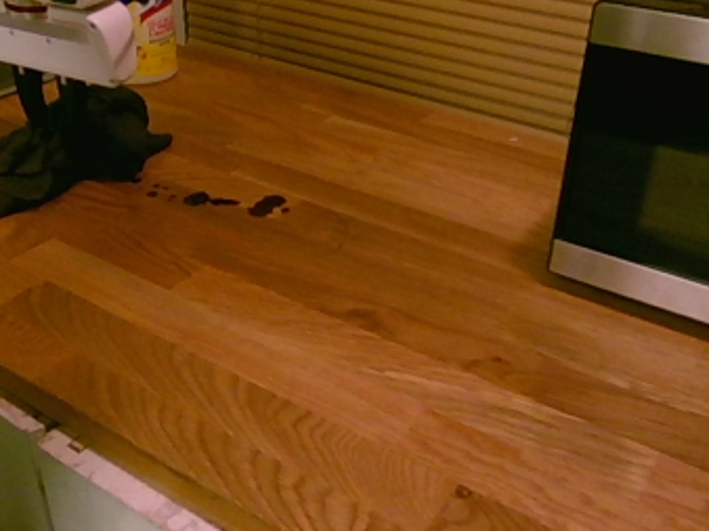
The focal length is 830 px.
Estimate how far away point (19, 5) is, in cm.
76.0
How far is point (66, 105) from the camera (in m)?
0.827
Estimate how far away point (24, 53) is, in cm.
80.6
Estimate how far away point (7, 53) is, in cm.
81.6
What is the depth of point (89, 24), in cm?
74.3
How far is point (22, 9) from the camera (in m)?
0.763
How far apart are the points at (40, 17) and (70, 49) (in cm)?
3.9
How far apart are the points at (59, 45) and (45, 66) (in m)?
0.033
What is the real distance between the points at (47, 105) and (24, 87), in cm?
3.0
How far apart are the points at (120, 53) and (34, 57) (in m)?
0.102
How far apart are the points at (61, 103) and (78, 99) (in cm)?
1.8
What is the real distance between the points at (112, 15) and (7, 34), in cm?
12.7
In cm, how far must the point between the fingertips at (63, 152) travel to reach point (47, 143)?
1.9
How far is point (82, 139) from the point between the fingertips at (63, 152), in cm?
3.1
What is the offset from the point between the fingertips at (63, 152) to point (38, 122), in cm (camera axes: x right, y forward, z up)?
-2.0, -2.2, 2.8
